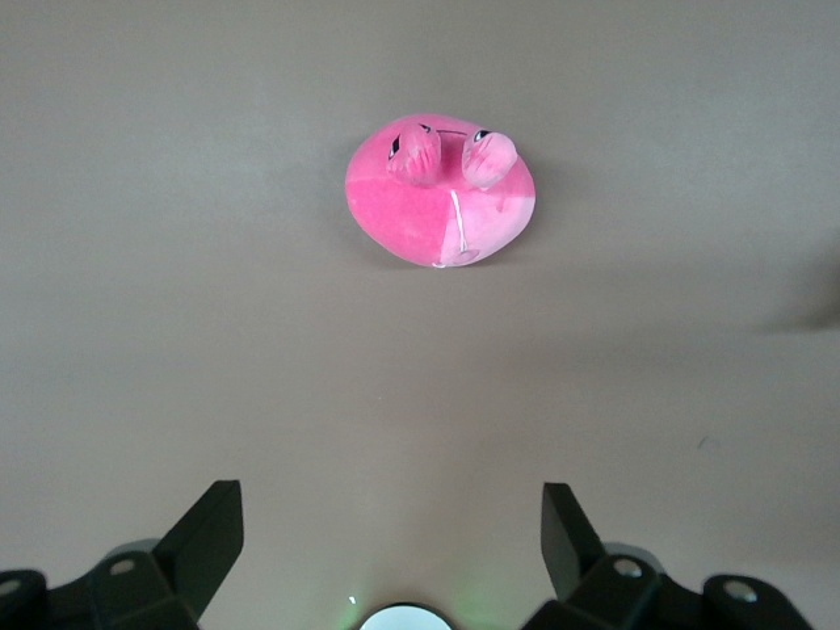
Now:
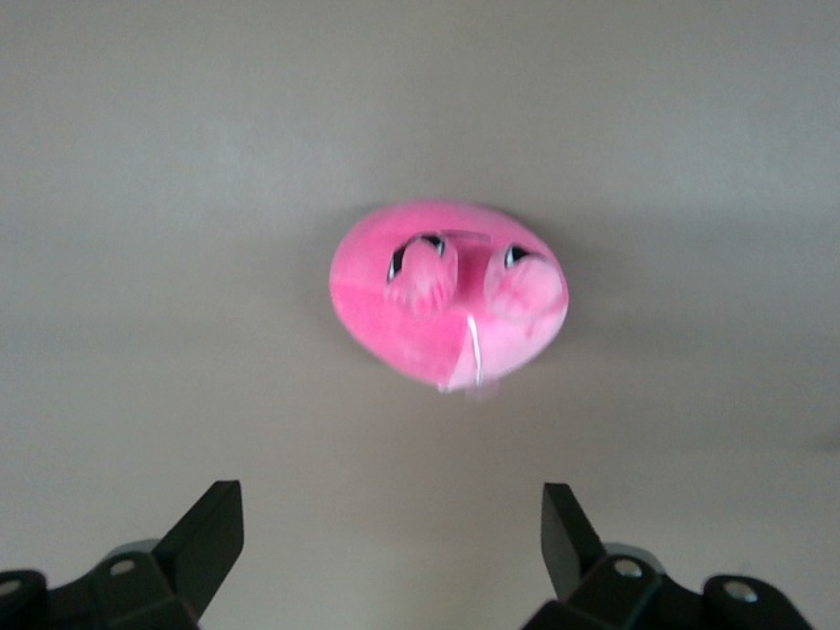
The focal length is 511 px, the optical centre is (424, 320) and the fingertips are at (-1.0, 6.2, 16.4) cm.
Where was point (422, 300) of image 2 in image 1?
[413, 162]
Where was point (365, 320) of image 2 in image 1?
[373, 211]
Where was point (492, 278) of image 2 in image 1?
[466, 153]
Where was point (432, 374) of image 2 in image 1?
[427, 251]
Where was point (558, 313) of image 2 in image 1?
[525, 196]
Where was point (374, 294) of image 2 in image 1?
[380, 181]
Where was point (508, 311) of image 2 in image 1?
[477, 173]
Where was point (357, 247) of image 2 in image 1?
[366, 150]
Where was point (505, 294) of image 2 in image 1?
[475, 160]
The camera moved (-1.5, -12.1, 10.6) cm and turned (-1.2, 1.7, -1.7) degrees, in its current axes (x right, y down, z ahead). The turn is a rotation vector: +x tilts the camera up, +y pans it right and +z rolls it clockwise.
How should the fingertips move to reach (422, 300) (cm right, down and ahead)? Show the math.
Match in image 1: (413, 162)
Lens distortion: small
Corrected for the turn = (413, 162) rotated by (1.2, -1.7, 1.7) degrees = (403, 150)
Shift in y = 150 - 300 = -150 px
Pixels from centre = 150 - 320 = -170 px
Depth = (focal length * move down - pixels from centre * move ahead) / shift = (511 * (-12.1) - (-170) * 10.6) / (-150) = (-6183.1 - (-1802)) / (-150) = -4381.1 / (-150) = 29.2 cm
Right of the camera = (x - centre x) * depth / focal length = (422 - 424) * 29.2 / 511 = -0.1 cm
Down from the camera = (y - centre y) * depth / focal length = (300 - 320) * 29.2 / 511 = -1.1 cm
From the fingertips = (right, down, depth) - fingertips = (-0.1, -1.1, 29.2) - (-1.0, 6.2, 16.4) = (0.9, -7.3, 12.8) cm
Between the fingers? no
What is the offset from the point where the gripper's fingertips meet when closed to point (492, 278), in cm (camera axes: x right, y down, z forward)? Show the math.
Match in image 1: (466, 153)
Lens distortion: small
Corrected for the turn = (466, 153) rotated by (1.2, -1.7, 1.7) degrees = (456, 143)
Shift in y = 143 - 278 = -135 px
Pixels from centre = 143 - 320 = -177 px
Depth = (focal length * move down - pixels from centre * move ahead) / shift = (511 * (-12.1) - (-177) * 10.6) / (-135) = (-6183.1 - (-1876.2)) / (-135) = -4306.9 / (-135) = 31.9 cm
Right of the camera = (x - centre x) * depth / focal length = (492 - 424) * 31.9 / 511 = 4.2 cm
Down from the camera = (y - centre y) * depth / focal length = (278 - 320) * 31.9 / 511 = -2.6 cm
From the fingertips = (right, down, depth) - fingertips = (4.2, -2.6, 31.9) - (-1.0, 6.2, 16.4) = (5.2, -8.8, 15.5) cm
Between the fingers? no
